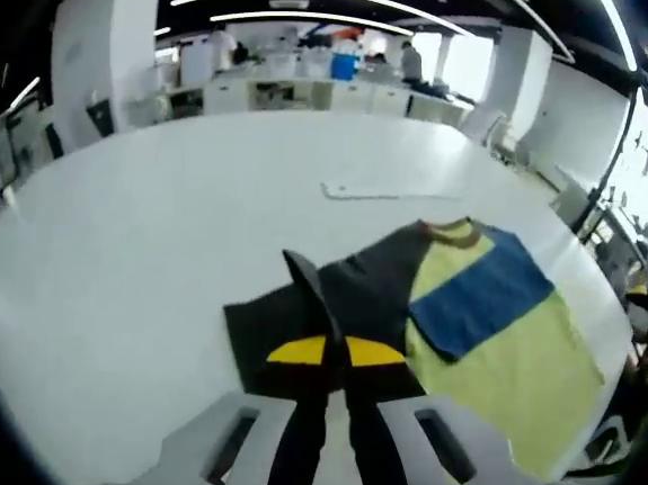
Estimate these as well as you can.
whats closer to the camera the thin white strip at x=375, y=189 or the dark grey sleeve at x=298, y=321 dark grey sleeve
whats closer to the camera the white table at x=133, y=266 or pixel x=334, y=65 white table at x=133, y=266
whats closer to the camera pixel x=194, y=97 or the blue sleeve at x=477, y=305 blue sleeve at x=477, y=305
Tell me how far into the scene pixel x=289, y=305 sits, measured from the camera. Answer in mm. 244
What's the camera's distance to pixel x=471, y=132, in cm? 196.5
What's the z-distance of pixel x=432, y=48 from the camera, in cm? 383.8
